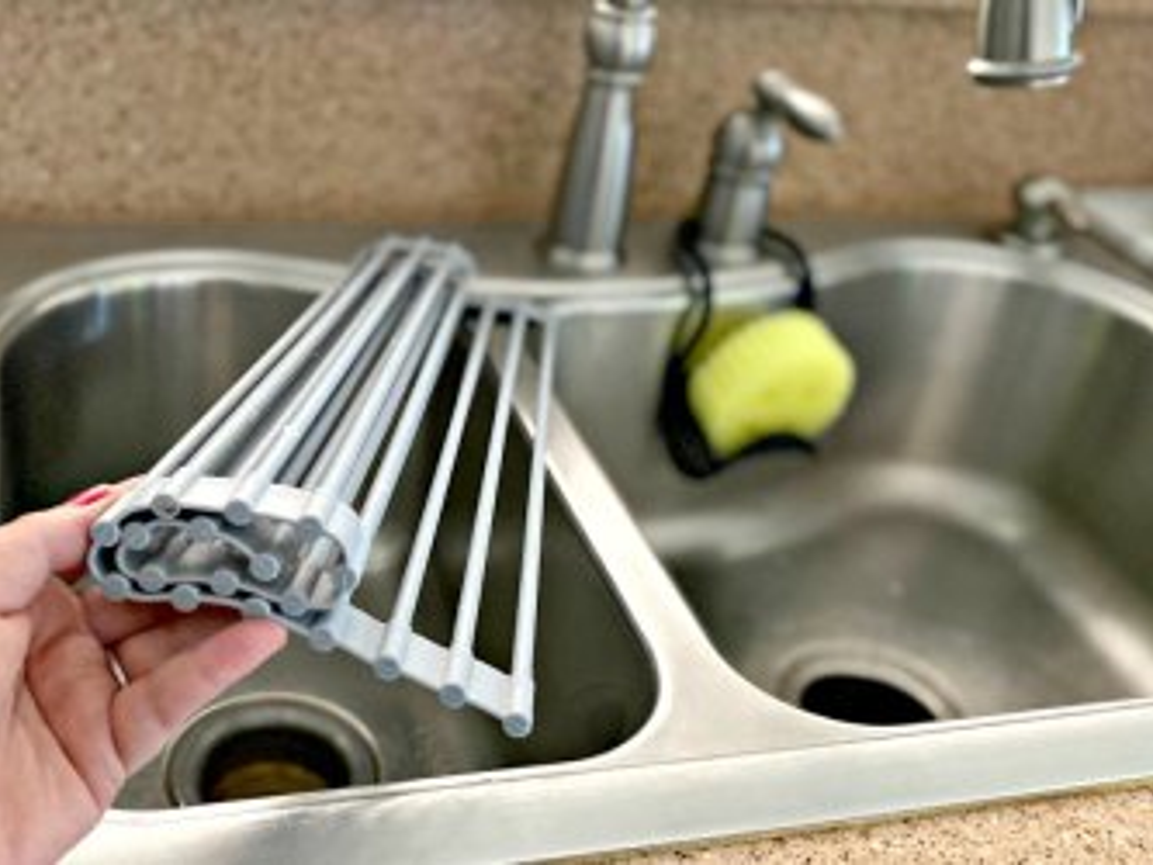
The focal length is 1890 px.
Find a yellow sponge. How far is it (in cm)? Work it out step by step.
Position in the image: (770, 382)
Edge pixels: (694, 416), (846, 351)
Size in the image = sqrt((846 - 694)^2 + (416 - 351)^2) = 165 px
Physical size ≈ 10.2 cm
Distance = focal length * physical size / size in the image = 1890 * 10.2 / 165 = 116.8 cm
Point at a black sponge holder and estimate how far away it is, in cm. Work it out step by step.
Position in the image: (694, 337)
Edge pixels: (690, 475), (766, 230)
Size in the image = sqrt((766 - 690)^2 + (475 - 230)^2) = 257 px
Physical size ≈ 16.2 cm
Distance = focal length * physical size / size in the image = 1890 * 16.2 / 257 = 119.1 cm
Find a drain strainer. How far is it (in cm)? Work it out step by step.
Position in the image: (268, 752)
Edge pixels: (164, 766), (372, 742)
Size in the image = sqrt((372 - 164)^2 + (766 - 742)^2) = 209 px
Physical size ≈ 11.8 cm
Distance = focal length * physical size / size in the image = 1890 * 11.8 / 209 = 106.7 cm
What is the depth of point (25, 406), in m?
1.086
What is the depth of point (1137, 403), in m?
1.190
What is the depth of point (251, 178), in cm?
119.4
